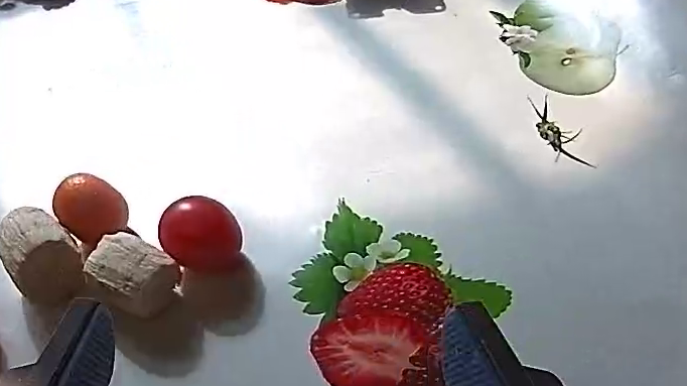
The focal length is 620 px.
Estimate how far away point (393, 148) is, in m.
0.277
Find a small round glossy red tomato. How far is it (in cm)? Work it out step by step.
Location: (199, 233)
Edge pixels: (157, 236), (243, 236)
Size in pixels = 243 - 157 = 86 px
Actual size ≈ 3.2 cm
Distance = focal length * actual size / size in pixels = 620 * 3.2 / 86 = 23.1 cm
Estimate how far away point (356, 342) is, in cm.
21.0
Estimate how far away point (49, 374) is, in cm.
8.8
